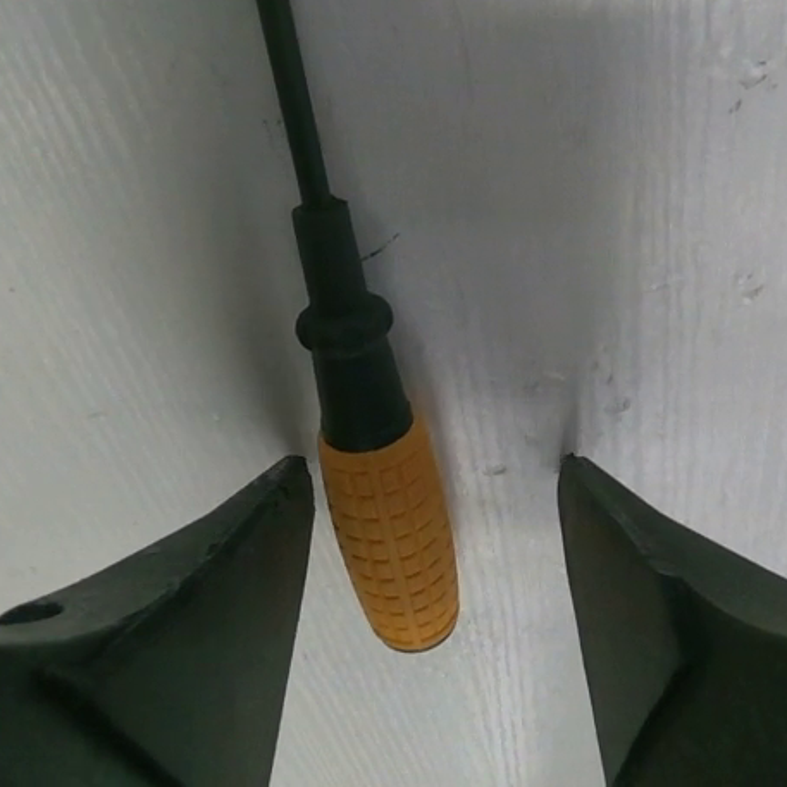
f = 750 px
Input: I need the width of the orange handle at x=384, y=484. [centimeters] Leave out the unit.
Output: 2.1
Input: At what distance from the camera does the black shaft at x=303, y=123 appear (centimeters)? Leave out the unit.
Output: 10.8
